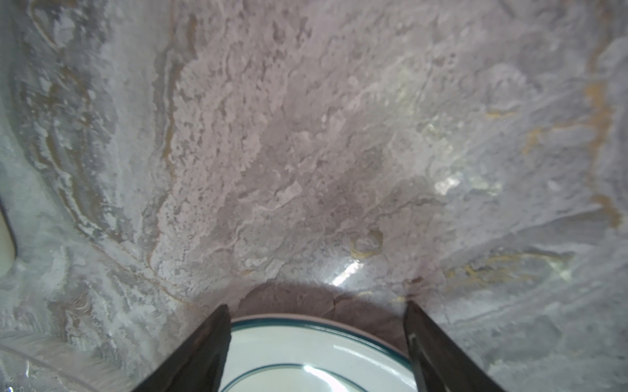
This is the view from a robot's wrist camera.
(1) How far away is the white blue-rimmed plate located at (291, 353) from the hand's fingertips in mm? Number only.
Solution: 29
